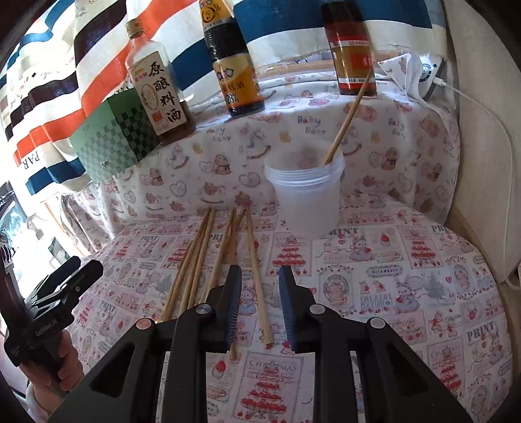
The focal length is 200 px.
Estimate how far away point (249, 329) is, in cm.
18.4
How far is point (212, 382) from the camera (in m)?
0.142
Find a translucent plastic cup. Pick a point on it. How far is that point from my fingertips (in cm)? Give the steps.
Where the fingertips would meet: pixel (262, 274), depth ≈ 12.9 cm
Translucent plastic cup: pixel (306, 188), depth ≈ 20.3 cm
Forward = object depth - fingertip depth = 20.3 - 12.9 = 7.4 cm
Right of the fingertips ≈ 4.7 cm
Down from the fingertips ≈ -6.8 cm
Total distance = √(forward² + right² + down²) = √(7.4² + 4.7² + (-6.8)²) = 11.1 cm
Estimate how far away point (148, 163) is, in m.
0.309
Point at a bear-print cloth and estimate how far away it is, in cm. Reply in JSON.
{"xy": [389, 263], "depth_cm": 19.4}
